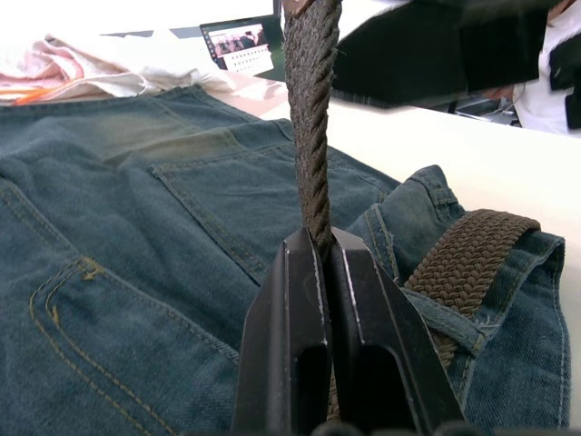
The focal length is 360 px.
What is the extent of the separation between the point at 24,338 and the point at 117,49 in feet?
1.432

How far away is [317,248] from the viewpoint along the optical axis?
80mm

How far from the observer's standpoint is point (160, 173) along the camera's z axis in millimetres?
276

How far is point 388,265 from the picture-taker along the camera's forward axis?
0.182 metres

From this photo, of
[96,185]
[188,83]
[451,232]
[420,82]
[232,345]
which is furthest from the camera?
[188,83]

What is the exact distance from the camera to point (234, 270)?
7.31 inches

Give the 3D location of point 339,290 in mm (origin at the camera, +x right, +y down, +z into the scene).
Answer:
(10, 14, 68)

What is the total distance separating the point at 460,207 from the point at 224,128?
0.236m

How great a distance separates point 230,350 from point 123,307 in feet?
0.185

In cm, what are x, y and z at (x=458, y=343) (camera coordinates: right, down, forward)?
(7.1, 5.3, 14.5)

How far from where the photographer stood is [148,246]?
20.0 centimetres

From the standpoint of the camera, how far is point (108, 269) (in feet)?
0.597

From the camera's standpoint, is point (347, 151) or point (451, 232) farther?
point (347, 151)

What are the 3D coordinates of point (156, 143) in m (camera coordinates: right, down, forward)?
(-0.121, -0.067, 0.327)

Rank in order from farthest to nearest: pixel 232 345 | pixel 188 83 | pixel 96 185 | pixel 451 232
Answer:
1. pixel 188 83
2. pixel 96 185
3. pixel 451 232
4. pixel 232 345

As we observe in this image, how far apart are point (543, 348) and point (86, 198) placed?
0.892ft

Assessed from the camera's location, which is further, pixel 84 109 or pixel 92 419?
pixel 84 109

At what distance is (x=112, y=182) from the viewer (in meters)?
0.258

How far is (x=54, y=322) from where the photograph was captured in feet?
0.504

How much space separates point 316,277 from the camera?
6.9cm

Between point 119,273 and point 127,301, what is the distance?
0.021 meters

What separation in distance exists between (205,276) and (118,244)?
58mm

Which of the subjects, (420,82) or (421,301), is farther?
(421,301)
